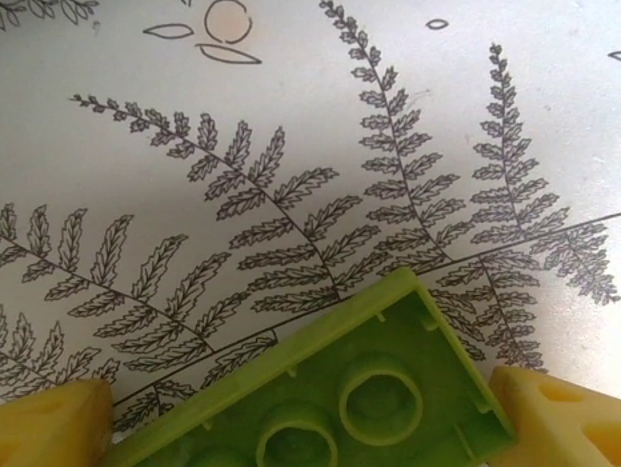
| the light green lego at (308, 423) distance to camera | 8.6 centimetres |
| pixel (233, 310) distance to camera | 9.3 centimetres |
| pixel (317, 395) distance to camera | 9.0 centimetres |
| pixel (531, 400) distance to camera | 8.1 centimetres |
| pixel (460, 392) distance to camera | 9.1 centimetres |
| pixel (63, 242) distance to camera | 8.9 centimetres |
